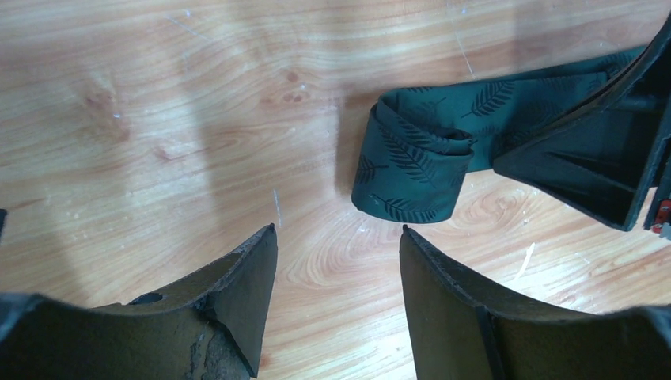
| more distant of pixel (30, 46) / pixel (622, 63) | Pixel (622, 63). |
| pixel (472, 128) depth beyond pixel (20, 91) | 6.2 centimetres. |
| pixel (267, 28) z-depth | 17.2 centimetres. |
| camera range to pixel (273, 271) | 13.7 centimetres. |
| measured depth of pixel (479, 130) | 21.4 centimetres. |
